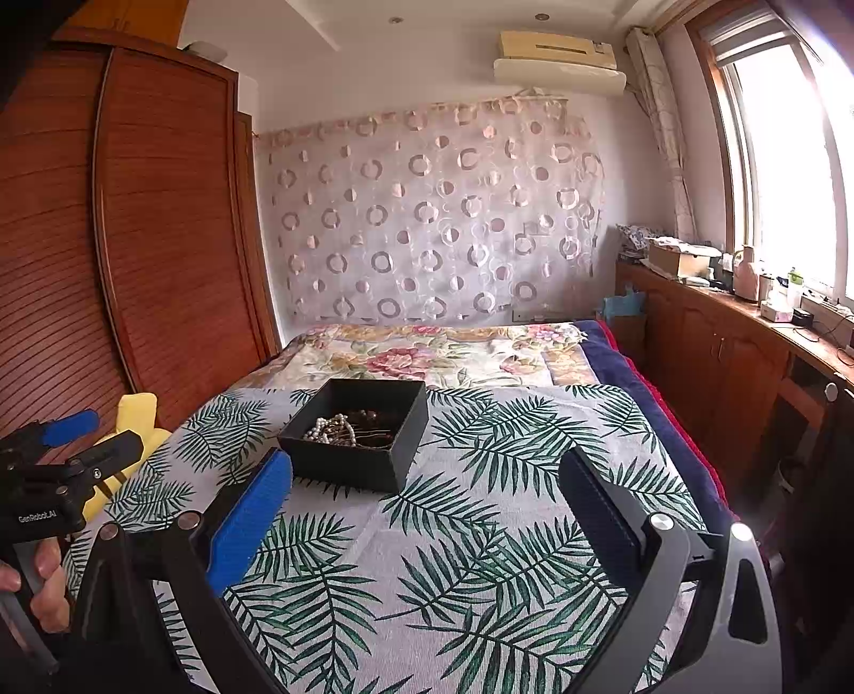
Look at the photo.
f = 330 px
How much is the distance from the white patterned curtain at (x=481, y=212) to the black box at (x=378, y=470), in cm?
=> The straight-line distance between the white patterned curtain at (x=481, y=212) and the black box at (x=378, y=470) is 200.3cm.
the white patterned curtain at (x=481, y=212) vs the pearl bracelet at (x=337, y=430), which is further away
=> In terms of distance to the camera, between the white patterned curtain at (x=481, y=212) and the pearl bracelet at (x=337, y=430) the larger belongs to the white patterned curtain.
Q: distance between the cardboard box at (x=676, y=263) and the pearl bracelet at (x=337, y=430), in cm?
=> From the cardboard box at (x=676, y=263) to the pearl bracelet at (x=337, y=430) it is 172.9cm.
